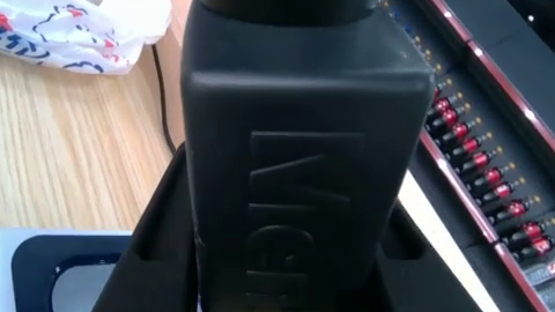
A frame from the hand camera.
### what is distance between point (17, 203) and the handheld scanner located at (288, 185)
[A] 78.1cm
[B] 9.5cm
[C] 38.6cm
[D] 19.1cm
[D]

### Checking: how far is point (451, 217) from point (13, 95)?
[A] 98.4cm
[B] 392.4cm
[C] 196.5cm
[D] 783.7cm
[C]

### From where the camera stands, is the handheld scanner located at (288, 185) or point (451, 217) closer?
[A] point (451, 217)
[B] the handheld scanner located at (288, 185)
[B]

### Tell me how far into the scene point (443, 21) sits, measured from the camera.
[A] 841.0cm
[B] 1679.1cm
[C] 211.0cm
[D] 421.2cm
[C]

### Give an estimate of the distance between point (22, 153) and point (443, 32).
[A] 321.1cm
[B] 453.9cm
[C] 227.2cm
[C]

